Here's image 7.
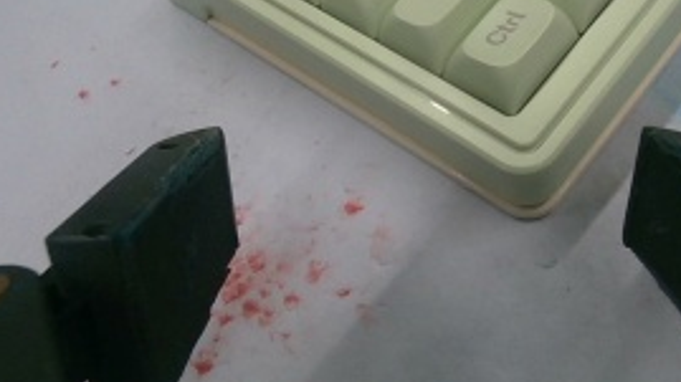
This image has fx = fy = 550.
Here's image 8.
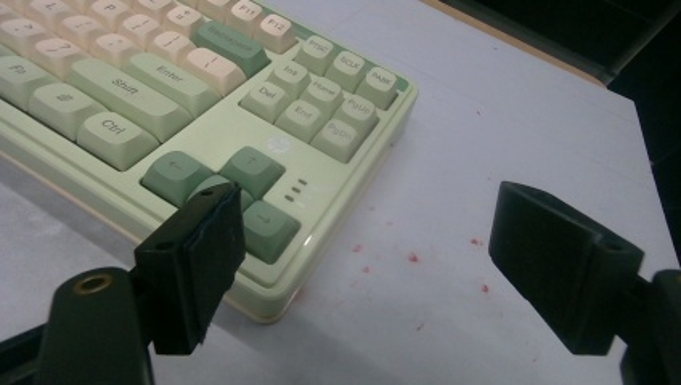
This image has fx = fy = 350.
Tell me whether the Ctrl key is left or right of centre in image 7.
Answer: right
